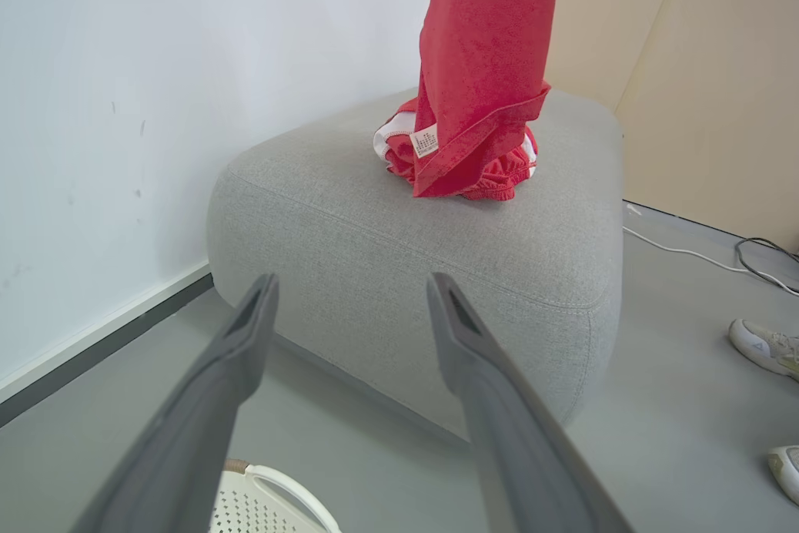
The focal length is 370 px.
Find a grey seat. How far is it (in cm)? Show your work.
Location: (320, 219)
Edges: (210, 265), (620, 263)
Size in pixels = √((620 − 210)² + (265 − 263)²) = 410 px
Physical size ≈ 54.0 cm
Distance from the camera = focal length × physical size ÷ size in pixels = 370 × 54.0 ÷ 410 = 48.7 cm
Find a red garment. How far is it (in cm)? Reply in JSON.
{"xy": [484, 87], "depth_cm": 31.4}
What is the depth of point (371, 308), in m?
0.436
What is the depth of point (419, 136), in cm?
37.9
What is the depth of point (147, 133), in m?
0.525
